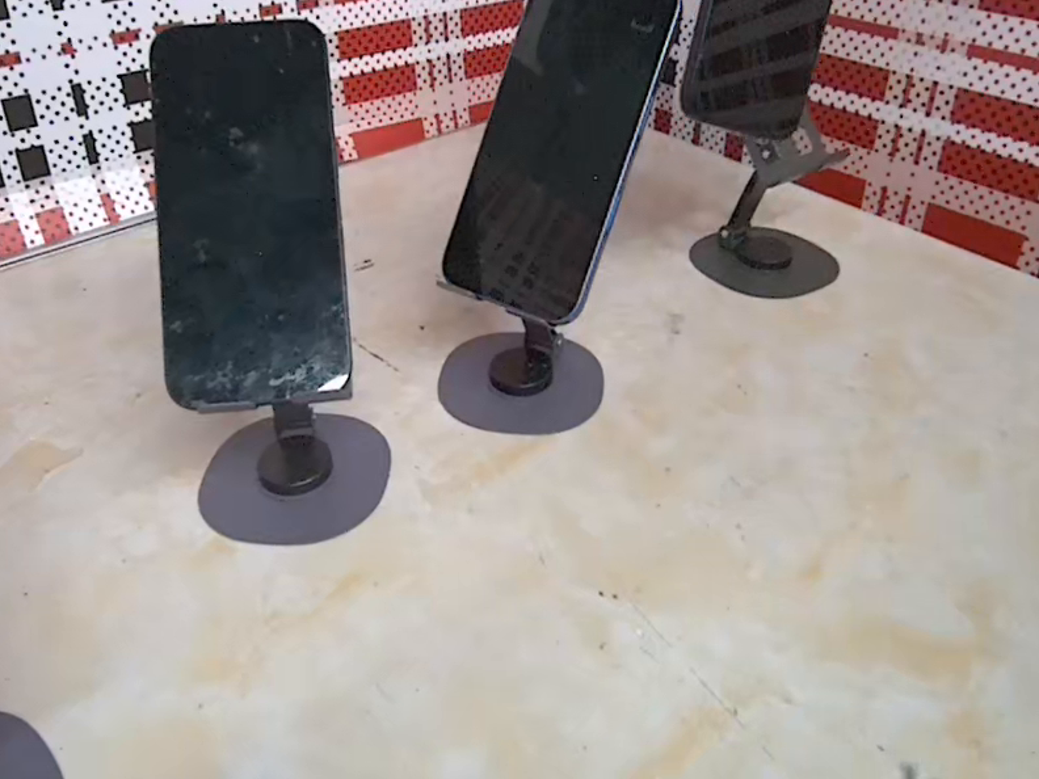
From which side should air be blown at the black phone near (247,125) to move it away from the photo's middle, right or left?

right

Which side of the black phone would you tap to send it toward the middle of the picture, right or left?

left

